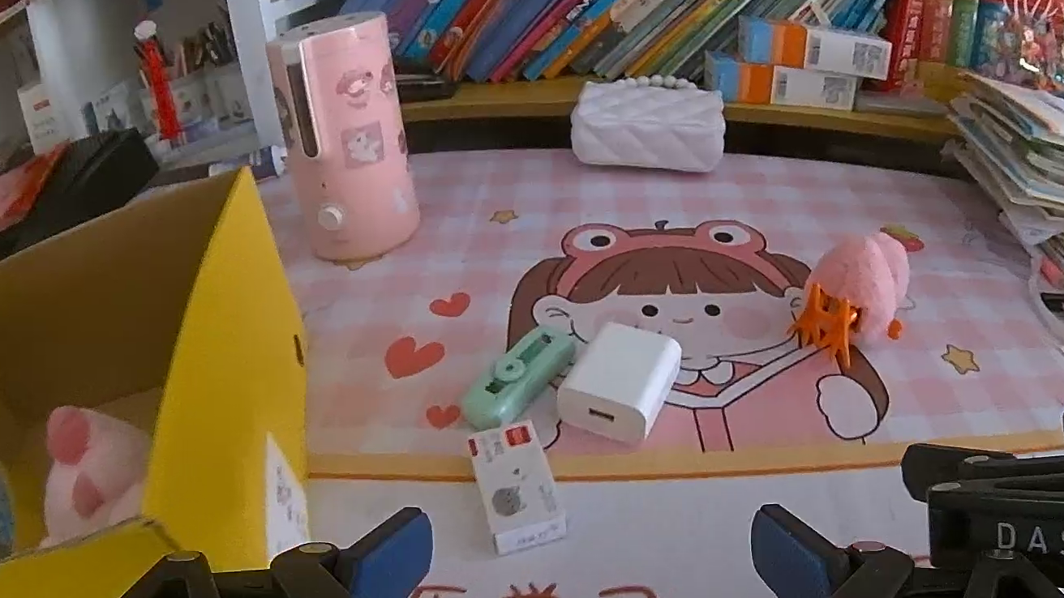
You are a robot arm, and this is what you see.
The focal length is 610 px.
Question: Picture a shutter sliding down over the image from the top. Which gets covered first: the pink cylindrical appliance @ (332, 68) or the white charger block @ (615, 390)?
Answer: the pink cylindrical appliance

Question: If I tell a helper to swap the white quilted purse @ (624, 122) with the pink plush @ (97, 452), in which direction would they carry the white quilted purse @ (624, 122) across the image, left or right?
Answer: left

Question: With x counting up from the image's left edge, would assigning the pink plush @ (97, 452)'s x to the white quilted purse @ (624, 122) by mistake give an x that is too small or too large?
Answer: too small

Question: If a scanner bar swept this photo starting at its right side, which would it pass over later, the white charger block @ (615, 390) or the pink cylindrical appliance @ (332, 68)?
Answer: the pink cylindrical appliance

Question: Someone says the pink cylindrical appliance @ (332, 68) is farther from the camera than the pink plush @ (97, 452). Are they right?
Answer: yes

